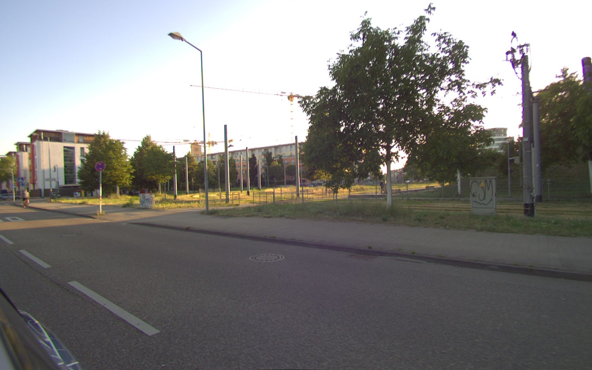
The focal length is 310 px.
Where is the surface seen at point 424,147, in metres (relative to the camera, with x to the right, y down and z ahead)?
(4.93, -1.32, 11.40)

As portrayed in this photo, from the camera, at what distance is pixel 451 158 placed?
37.7 feet

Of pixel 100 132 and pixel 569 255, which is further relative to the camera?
pixel 100 132

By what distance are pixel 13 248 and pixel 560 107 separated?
89.8 ft

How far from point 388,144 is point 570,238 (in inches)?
273

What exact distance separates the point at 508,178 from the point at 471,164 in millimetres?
7764

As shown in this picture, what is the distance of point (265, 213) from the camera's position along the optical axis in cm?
1553

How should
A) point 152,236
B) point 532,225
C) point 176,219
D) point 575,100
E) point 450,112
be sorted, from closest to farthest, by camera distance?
point 532,225 → point 152,236 → point 450,112 → point 176,219 → point 575,100

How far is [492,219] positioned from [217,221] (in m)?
10.4

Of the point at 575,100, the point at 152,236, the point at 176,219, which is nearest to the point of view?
the point at 152,236

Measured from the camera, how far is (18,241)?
9636 mm

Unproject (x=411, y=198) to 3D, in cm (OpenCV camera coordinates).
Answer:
(924, 109, 2368)

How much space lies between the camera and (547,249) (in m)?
6.25

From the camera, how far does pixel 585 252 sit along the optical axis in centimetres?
597

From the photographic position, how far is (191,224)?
12.4 metres

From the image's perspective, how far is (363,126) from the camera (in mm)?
12972

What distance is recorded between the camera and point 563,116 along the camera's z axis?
62.7 ft

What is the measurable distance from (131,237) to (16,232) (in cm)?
581

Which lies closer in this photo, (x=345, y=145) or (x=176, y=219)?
(x=345, y=145)

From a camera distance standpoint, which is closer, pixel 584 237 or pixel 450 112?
pixel 584 237

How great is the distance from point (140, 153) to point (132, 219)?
4777 centimetres

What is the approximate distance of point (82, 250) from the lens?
313 inches

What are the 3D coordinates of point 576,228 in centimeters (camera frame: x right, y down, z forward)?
(782, 119, 845)
